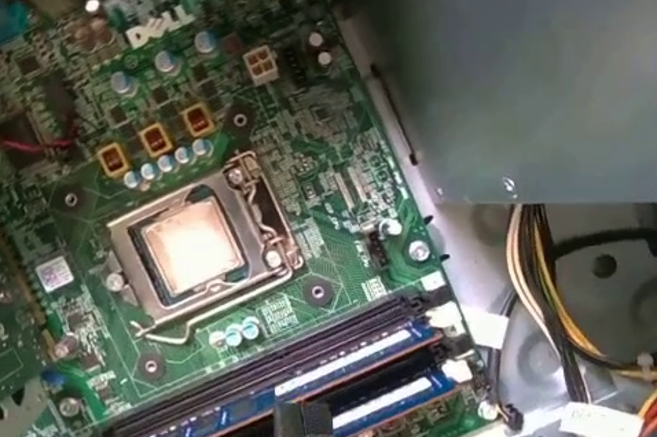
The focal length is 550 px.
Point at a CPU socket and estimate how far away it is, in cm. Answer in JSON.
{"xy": [208, 245], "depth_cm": 21.4}
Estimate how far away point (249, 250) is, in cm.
21.5
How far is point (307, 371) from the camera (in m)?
0.21
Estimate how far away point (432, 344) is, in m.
0.21
